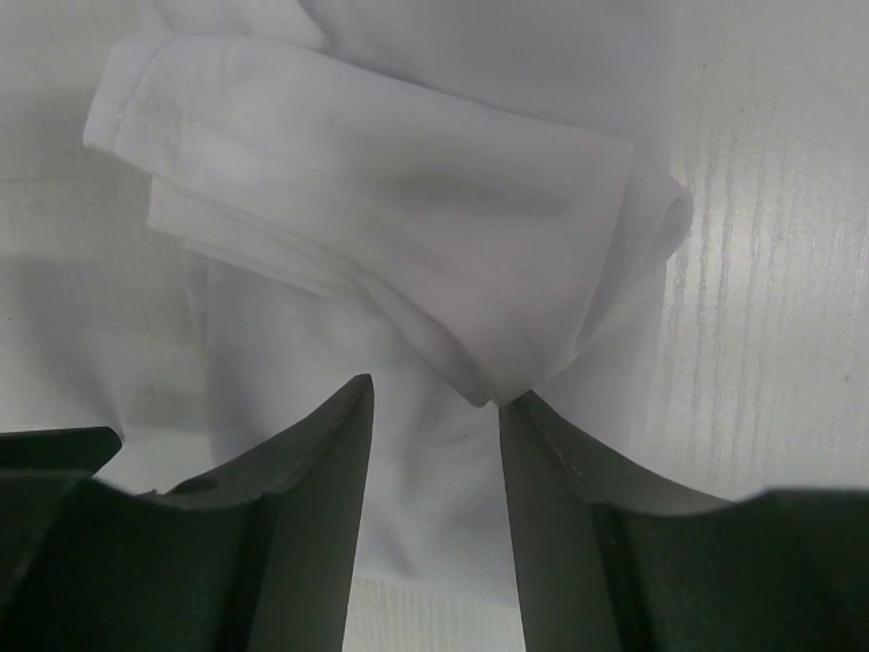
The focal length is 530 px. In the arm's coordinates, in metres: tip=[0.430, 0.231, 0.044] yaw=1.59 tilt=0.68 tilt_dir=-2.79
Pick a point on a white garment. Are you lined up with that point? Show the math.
White garment: at (441, 196)
Where the gripper would land if lowered vertically: (438, 385)
Offset right in the picture ≈ 0.001 m
Offset up in the picture ≈ 0.054 m
Picture right, in the arm's axes = (cos(yaw), sin(yaw)) = (cos(1.59), sin(1.59)) = (-0.019, 1.000)
Picture up, in the arm's axes = (-sin(yaw), cos(yaw)) = (-1.000, -0.019)
Move = offset right × picture right + offset up × picture up = 0.001 × (-0.019, 1.000) + 0.054 × (-1.000, -0.019) = (-0.054, 0.000) m
Goal = tip + move = (0.430, 0.231) + (-0.054, 0.000) = (0.376, 0.231) m
Distance to move = √((-0.054)² + 0.000²) = 0.054 m
Lined up (within 0.02 m)? 0.054 ≥ 0.02, so no
